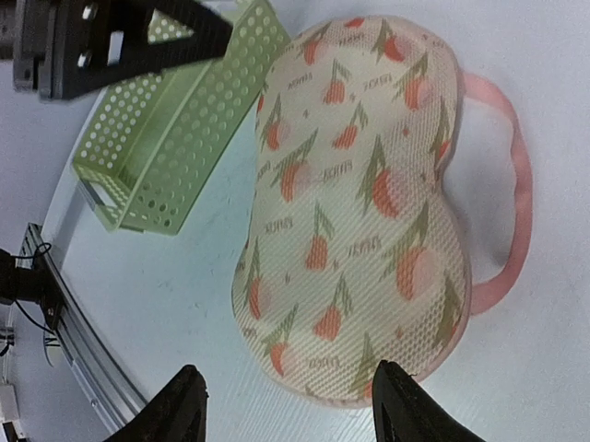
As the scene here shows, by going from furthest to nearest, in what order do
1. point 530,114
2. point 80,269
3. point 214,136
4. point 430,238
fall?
point 80,269 > point 214,136 > point 530,114 > point 430,238

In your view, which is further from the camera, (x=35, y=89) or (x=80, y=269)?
(x=80, y=269)

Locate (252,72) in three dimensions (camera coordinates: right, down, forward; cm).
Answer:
(-3.7, -15.1, 29.4)

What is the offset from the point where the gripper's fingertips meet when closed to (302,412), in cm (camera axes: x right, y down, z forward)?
(1.1, 10.6, 13.4)

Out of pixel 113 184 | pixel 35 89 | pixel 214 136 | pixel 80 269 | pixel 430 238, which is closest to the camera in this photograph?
pixel 35 89

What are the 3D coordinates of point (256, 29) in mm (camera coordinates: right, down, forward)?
(-31, -185, 266)

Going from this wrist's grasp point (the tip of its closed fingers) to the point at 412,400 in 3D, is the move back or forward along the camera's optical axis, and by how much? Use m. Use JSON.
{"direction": "back", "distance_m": 0.026}

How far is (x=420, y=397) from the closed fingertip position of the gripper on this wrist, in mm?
42

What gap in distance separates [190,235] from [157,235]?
5.9cm

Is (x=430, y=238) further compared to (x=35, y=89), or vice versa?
(x=430, y=238)

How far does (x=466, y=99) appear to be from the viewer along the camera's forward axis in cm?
22.4

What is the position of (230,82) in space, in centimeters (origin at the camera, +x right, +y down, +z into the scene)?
(-5.6, -13.6, 28.6)

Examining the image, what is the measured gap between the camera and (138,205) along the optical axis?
0.920 feet

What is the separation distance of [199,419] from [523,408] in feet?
0.700

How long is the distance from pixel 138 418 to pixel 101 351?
1.299 feet

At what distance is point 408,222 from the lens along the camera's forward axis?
0.166 m

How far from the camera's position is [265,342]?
7.83 inches

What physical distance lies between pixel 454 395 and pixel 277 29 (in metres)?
0.356

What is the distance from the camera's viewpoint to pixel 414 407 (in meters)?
0.065

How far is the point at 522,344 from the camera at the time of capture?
0.544 feet

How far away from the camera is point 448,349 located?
0.472ft

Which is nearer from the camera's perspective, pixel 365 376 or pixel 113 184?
pixel 365 376

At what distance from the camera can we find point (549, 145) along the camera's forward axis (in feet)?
0.598

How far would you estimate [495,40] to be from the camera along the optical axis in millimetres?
218

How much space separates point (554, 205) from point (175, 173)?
1.088 feet

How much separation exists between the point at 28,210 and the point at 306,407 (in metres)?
0.721

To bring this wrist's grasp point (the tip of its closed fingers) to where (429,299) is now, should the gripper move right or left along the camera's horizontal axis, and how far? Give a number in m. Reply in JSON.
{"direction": "right", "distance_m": 0.073}
